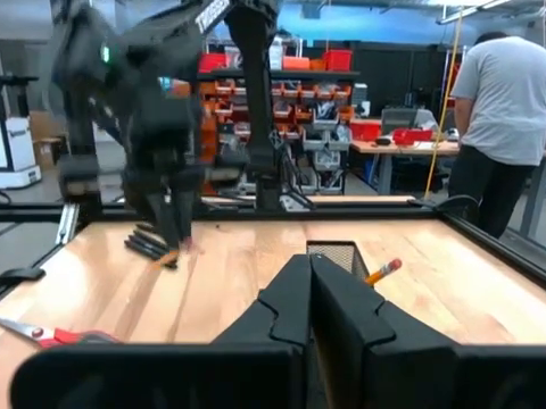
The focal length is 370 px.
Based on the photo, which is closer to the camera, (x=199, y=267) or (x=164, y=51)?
(x=164, y=51)

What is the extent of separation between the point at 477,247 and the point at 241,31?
54.3 centimetres

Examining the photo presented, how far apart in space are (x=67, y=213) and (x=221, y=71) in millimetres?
1736

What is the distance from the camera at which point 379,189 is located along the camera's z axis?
2.671 meters

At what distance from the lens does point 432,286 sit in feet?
1.646

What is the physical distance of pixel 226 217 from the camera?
29.03 inches

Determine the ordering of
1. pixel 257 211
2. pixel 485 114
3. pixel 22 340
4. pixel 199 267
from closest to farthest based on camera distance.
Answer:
pixel 22 340 → pixel 199 267 → pixel 257 211 → pixel 485 114

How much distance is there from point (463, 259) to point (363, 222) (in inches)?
8.18

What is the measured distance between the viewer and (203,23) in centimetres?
45.8

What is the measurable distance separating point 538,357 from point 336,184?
228.6 cm

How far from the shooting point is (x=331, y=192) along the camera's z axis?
2241mm

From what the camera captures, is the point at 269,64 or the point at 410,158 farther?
the point at 410,158

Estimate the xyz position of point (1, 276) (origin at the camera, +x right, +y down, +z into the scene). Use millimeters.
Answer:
(-368, 98, 493)

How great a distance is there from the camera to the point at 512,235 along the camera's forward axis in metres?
2.749

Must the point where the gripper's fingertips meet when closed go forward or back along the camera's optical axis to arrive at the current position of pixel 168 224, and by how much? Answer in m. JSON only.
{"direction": "forward", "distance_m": 0.230}

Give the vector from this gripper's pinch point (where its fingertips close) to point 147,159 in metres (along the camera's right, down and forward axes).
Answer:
(-0.127, -0.060, 0.232)

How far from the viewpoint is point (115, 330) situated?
0.400 m

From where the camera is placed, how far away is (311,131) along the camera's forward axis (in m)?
2.162

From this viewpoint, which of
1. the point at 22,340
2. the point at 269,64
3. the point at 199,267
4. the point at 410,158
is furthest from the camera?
the point at 410,158

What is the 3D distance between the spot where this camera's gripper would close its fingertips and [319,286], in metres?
0.025

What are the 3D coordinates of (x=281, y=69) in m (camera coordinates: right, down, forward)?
(0.047, -0.761, 2.072)

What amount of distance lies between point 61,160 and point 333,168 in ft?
6.563

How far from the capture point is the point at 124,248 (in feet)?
1.981

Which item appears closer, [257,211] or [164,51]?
[164,51]

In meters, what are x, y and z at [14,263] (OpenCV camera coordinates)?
(-1.543, 0.348, 2.169)

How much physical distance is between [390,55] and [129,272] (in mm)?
3859

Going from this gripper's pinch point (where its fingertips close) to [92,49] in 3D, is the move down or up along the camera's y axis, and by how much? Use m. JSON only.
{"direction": "up", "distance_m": 0.154}
